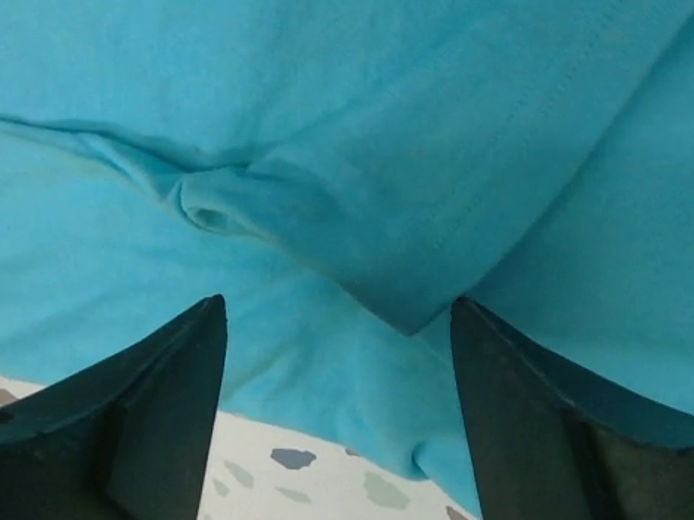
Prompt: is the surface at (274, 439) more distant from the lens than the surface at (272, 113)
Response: Yes.

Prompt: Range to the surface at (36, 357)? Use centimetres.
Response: Approx. 23.1 cm.

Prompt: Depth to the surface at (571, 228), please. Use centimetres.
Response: Approx. 14.6 cm.

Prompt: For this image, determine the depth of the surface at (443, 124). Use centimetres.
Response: Approx. 14.1 cm.

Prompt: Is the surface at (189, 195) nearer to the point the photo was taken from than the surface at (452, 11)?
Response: No.

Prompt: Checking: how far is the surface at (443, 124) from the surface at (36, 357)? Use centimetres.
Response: Approx. 18.6 cm.

